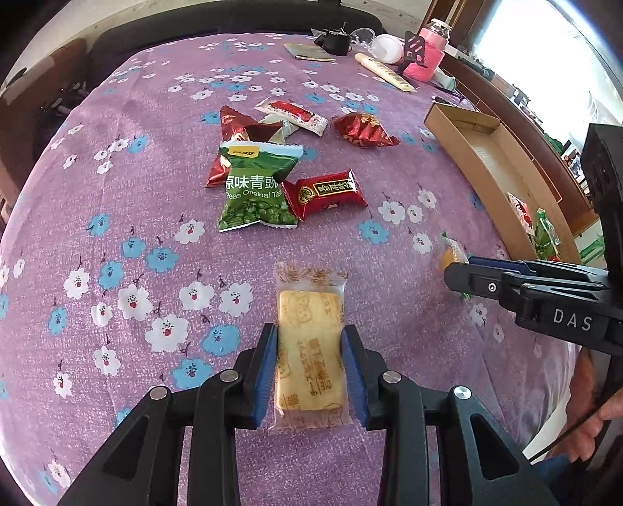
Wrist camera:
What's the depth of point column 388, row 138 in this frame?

19.2 cm

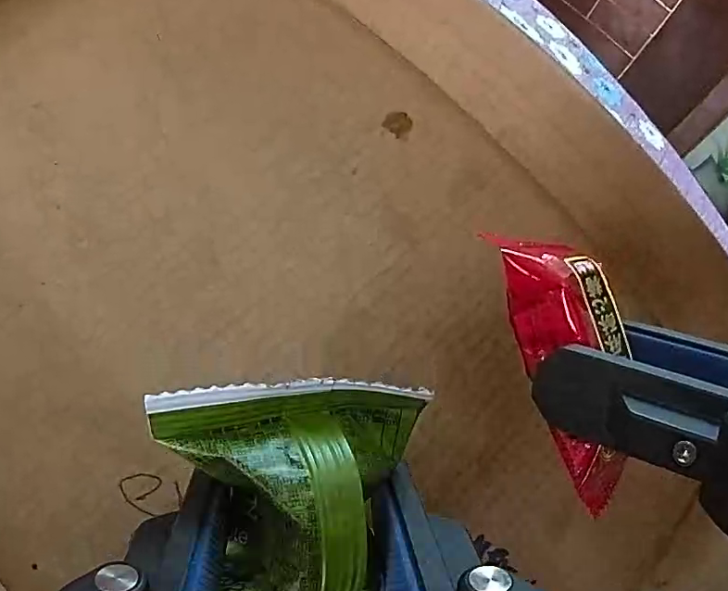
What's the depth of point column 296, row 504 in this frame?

8.8 cm

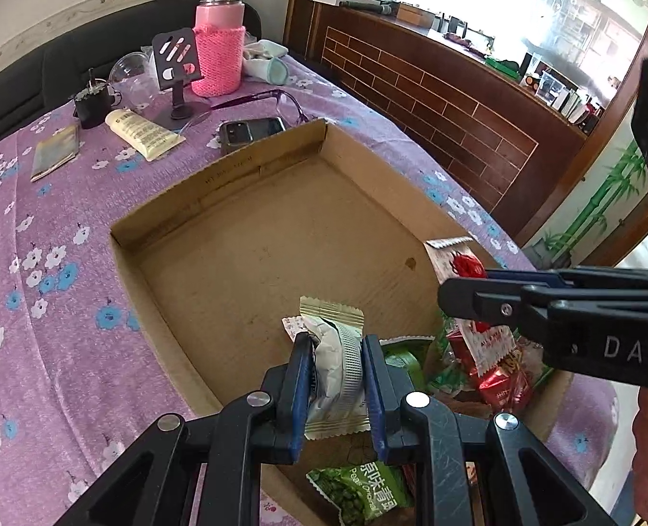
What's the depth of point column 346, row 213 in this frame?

24.1 cm

